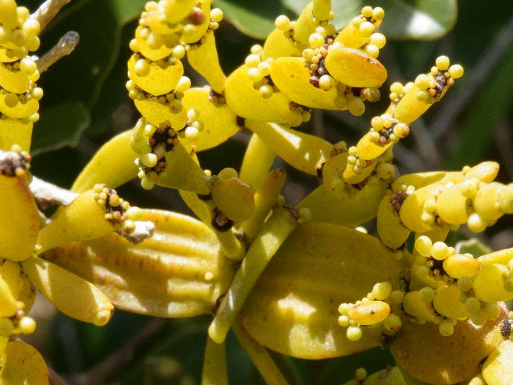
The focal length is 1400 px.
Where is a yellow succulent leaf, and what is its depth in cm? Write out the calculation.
Location: (154, 267)
Edges: (45, 255), (231, 271)
Size in the image = √((231 − 45)² + (271 − 255)²) = 187 px
Actual size ≈ 3.3 cm
Depth = focal length × actual size ÷ size in the image = 1400 × 3.3 ÷ 187 = 24.7 cm
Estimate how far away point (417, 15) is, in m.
0.31
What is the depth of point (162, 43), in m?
0.21
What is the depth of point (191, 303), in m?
0.24
